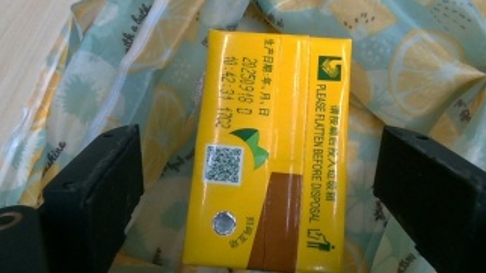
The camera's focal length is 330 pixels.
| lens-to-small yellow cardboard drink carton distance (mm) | 82 |
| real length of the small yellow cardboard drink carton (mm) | 62 |
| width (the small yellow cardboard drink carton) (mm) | 38 |
